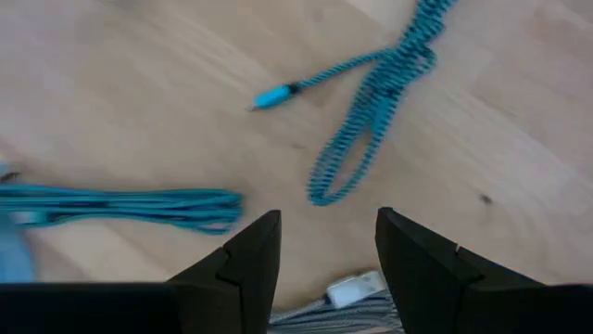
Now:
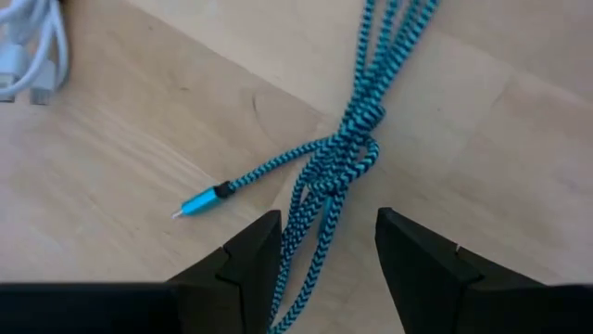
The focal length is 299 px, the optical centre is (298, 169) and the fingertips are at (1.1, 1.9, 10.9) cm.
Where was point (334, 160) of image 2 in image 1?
[396, 65]
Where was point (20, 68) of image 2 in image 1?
out of view
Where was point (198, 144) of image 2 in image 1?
[265, 45]
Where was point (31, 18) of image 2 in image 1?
out of view
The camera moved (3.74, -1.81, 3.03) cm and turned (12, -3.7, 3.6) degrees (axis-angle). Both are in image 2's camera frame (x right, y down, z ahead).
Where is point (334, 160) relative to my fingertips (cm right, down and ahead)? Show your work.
Match in image 1: (396, 65)
Lens distortion: small
Without the rotation = (396, 65) rotated by (-12, 3.7, -3.6) degrees = (408, 124)
Parallax in x = 408 − 334 = 74 px
Pixels from centre = 408 − 298 = 110 px
Depth = (focal length × move right − pixels from centre × move ahead) ÷ parallax = (299 × 3.74 − 110 × 3.03) ÷ 74 = (1118.26 − 333.3) ÷ 74 = 784.96 ÷ 74 = 10.6 cm
Right of the camera = (x − centre x) × depth ÷ focal length = (334 − 298) × 10.6 ÷ 299 = 1.3 cm
Down from the camera = (y − centre y) × depth ÷ focal length = (160 − 169) × 10.6 ÷ 299 = -0.3 cm
From the fingertips = (right, down, depth) − fingertips = (1.3, -0.3, 10.6) − (1.1, 1.9, 10.9) = (0.2, -2.2, -0.3) cm
Between the fingers? no
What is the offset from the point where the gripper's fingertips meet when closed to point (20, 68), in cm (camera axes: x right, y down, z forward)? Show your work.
Match in image 1: out of view, so can't triangulate
Depth by eye ≈ 14.6 cm
Right of the camera = (x − centre x) × depth ÷ focal length = (20 − 298) × 14.6 ÷ 299 = -13.6 cm
Down from the camera = (y − centre y) × depth ÷ focal length = (68 − 169) × 14.6 ÷ 299 = -4.9 cm
From the fingertips = (right, down, depth) − fingertips = (-13.6, -4.9, 14.6) − (1.1, 1.9, 10.9) = (-14.7, -6.8, 3.7) cm
Between the fingers? no
